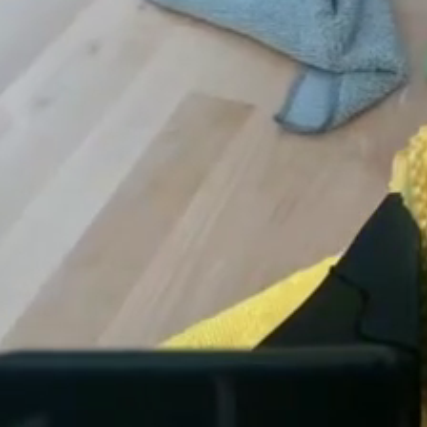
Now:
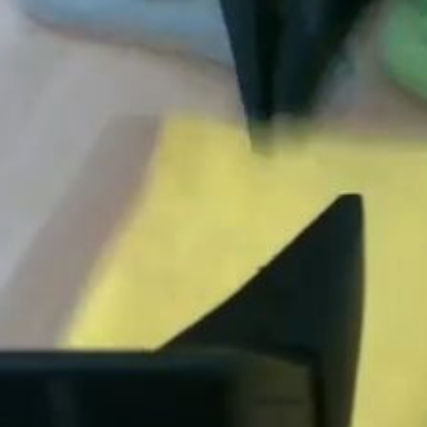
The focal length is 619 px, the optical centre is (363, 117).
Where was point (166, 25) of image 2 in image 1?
[245, 16]
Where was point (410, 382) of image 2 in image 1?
hidden
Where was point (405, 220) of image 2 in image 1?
hidden
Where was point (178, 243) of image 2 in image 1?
[218, 215]
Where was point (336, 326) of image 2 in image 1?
on the gripper
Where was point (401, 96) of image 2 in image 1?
out of view
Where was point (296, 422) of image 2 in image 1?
on the gripper
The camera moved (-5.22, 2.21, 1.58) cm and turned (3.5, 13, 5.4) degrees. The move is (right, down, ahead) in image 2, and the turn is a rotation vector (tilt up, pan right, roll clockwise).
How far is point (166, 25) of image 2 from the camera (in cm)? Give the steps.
Match in image 1: (245, 16)
Lens distortion: small
Without the rotation = (245, 16) rotated by (-3.5, -13, -5.4) degrees = (84, 68)
Parallax in x = 84 - 166 = -82 px
Pixels from centre = 84 - 363 = -279 px
Depth = (focal length · move right - pixels from centre · move ahead) / parallax = (619 · (-5.22) - (-279) · 1.58) / (-82) = (-3231.18 - (-440.82)) / (-82) = -2790.36 / (-82) = 34.0 cm
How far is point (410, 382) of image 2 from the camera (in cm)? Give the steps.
Match in image 1: hidden, so can't triangulate
Estimated depth ≈ 21.3 cm
